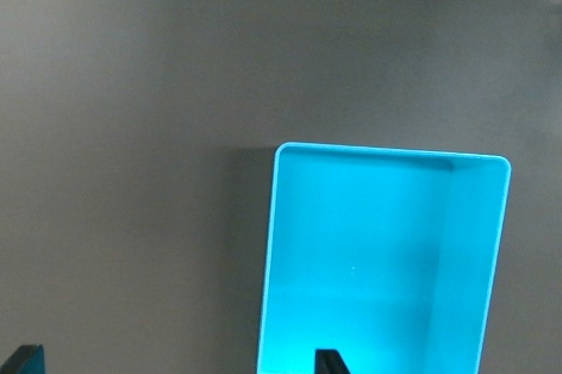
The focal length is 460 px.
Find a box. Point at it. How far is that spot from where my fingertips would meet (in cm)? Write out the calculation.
Where the fingertips would meet: at (183, 359), depth ≈ 16.4 cm
Box: at (379, 284), depth ≈ 58.9 cm
Ahead = object depth − fingertip depth = 58.9 − 16.4 = 42.5 cm
Right of the fingertips ≈ 22.3 cm
Down from the fingertips ≈ 5.9 cm
Straight-line distance = √(ahead² + right² + down²) = √(42.5² + 22.3² + 5.9²) = 48.4 cm
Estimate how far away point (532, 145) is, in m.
0.557
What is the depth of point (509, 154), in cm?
55.9
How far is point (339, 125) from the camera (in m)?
0.559
